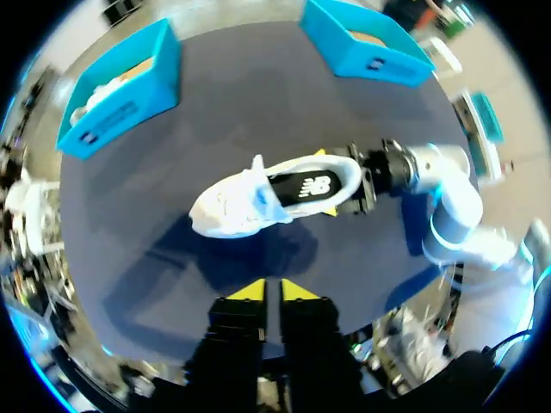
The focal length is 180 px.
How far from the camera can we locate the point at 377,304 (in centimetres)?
35.4

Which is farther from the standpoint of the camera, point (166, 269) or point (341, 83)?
point (341, 83)

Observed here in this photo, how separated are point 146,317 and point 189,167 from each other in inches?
15.41

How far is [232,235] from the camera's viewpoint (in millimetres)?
289

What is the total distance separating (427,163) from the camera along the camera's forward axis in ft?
0.780

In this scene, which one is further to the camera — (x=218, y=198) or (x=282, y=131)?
(x=282, y=131)

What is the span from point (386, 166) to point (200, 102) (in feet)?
1.315

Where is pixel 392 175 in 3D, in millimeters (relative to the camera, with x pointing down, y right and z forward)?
(-51, 173, 223)

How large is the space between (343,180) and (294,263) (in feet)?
0.597

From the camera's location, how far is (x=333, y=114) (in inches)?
14.20

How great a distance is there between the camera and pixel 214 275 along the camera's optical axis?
13.14 inches

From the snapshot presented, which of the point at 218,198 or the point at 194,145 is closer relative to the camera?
the point at 218,198

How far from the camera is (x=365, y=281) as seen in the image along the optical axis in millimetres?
353

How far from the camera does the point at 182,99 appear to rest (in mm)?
339

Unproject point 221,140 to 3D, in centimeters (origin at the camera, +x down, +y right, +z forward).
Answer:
(-14.4, -10.7, 34.3)

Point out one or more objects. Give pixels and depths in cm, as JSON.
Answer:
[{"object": "dark insole", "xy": [303, 184], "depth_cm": 31.1}]

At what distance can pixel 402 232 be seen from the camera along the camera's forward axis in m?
0.362

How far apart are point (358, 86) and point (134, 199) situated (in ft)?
2.071
